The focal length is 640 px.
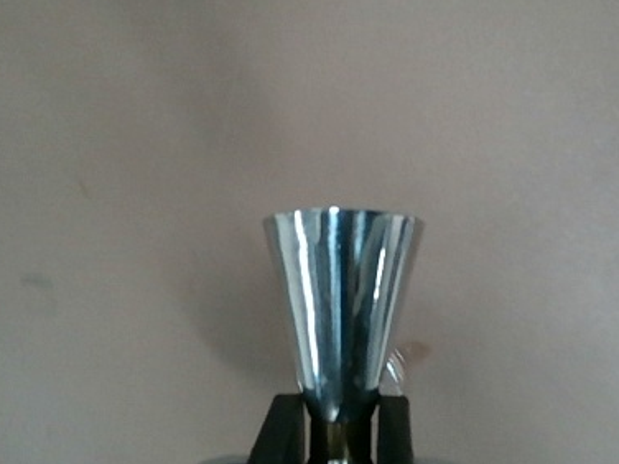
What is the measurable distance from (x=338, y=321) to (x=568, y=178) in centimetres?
24.4

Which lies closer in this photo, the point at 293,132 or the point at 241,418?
the point at 293,132

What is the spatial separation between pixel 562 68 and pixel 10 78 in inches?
11.66

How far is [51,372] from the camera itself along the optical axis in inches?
17.57

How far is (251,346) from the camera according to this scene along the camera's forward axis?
0.415m

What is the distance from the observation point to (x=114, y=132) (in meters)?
0.368

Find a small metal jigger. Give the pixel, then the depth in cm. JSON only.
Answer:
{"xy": [341, 293], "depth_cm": 14.2}

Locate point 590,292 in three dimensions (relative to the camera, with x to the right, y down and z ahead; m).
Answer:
(0.167, 0.036, 0.365)

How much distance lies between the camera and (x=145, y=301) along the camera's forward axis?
413 millimetres

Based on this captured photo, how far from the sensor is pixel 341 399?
145 millimetres

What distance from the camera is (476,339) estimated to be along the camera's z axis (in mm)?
390

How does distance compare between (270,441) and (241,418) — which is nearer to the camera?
(270,441)

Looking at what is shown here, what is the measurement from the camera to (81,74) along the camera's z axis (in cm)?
35.7

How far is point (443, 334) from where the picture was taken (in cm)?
39.2

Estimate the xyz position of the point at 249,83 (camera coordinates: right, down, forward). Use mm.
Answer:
(-31, -80, 344)

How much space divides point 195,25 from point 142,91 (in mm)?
48

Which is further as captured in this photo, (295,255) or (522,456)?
(522,456)

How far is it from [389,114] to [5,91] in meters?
0.212
